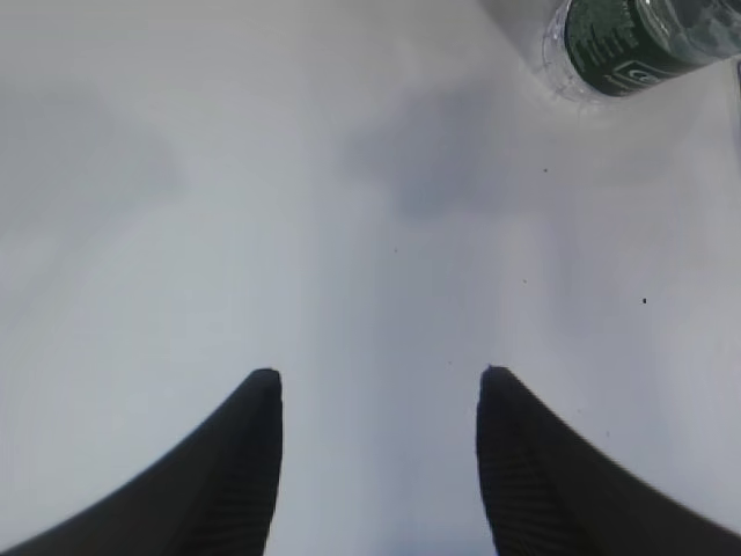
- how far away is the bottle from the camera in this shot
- Roughly 25.5 cm
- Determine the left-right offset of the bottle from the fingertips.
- 10.2 cm to the right
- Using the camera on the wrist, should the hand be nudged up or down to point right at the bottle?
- Up
